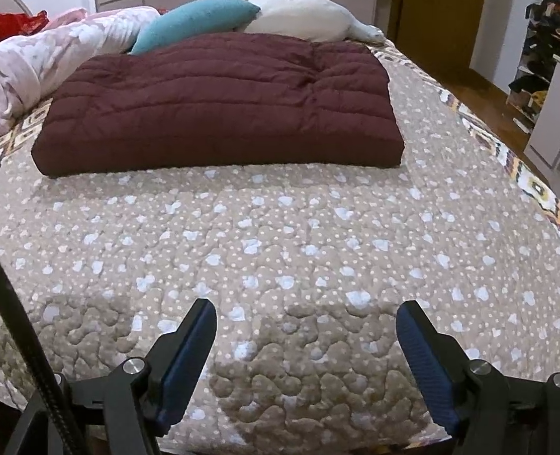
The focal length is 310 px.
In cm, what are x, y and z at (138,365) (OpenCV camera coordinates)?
(-4.1, 3.9, 7.6)

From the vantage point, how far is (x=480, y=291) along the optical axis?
0.236 meters

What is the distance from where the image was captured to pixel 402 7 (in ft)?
7.286

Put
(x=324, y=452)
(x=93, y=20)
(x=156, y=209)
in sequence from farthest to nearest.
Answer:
(x=93, y=20) → (x=156, y=209) → (x=324, y=452)

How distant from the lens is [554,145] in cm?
117.3

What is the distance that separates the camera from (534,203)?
320 millimetres

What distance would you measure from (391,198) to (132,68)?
45.1 cm

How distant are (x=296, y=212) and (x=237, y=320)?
12.8cm

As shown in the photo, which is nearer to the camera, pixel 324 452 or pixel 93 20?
pixel 324 452

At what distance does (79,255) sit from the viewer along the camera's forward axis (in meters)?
0.270

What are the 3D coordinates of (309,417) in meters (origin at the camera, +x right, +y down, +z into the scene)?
(0.018, 0.135, 0.188)

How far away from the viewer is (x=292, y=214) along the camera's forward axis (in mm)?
308

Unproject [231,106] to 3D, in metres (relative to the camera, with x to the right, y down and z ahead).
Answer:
(-0.057, -0.139, 0.335)

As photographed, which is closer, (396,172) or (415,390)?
(415,390)

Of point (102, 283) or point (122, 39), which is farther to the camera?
point (122, 39)

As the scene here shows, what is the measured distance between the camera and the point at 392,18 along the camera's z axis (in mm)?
2329

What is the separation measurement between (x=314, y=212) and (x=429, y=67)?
10.347 ft

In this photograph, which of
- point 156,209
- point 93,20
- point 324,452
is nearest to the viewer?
point 324,452

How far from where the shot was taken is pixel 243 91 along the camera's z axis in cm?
34.9

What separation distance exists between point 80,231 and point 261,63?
0.330 meters

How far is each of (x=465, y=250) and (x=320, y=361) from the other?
0.603 ft

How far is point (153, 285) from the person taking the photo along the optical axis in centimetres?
24.7

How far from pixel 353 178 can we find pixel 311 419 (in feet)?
0.858
